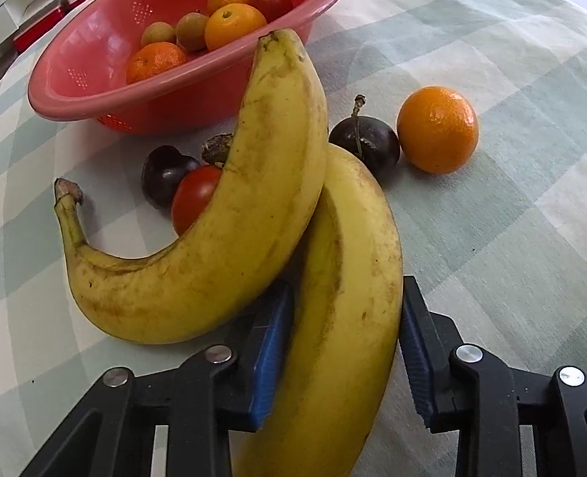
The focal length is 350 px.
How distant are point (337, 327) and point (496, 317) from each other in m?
0.067

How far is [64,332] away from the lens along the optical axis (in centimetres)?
13.9

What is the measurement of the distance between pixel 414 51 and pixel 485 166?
0.089 meters

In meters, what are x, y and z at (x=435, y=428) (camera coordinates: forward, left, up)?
(0.066, -0.030, -0.044)

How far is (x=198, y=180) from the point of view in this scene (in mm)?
123

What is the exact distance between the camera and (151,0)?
204 mm

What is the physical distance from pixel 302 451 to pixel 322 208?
71 millimetres

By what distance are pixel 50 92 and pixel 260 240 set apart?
14.3cm

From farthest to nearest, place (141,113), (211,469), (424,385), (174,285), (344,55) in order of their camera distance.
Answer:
(344,55) → (141,113) → (174,285) → (424,385) → (211,469)

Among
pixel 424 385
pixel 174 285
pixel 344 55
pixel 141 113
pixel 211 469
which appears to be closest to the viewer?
pixel 211 469

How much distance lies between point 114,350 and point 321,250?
0.102 metres

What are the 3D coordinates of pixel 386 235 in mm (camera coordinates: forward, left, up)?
(103, -28, 1)

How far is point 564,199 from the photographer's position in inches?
4.88

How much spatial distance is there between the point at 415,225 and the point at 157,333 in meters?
0.105

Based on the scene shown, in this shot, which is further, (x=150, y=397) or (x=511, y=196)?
(x=511, y=196)

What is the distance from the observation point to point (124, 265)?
0.118 m

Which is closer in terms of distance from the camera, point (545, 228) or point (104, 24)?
point (545, 228)

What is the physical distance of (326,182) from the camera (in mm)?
110

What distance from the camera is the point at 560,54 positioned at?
160mm

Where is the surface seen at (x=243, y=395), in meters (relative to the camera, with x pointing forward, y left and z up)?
(0.072, 0.012, -0.035)

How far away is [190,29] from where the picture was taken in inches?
7.46

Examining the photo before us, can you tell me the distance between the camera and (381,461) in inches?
3.95

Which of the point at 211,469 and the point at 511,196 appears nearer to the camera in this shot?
the point at 211,469
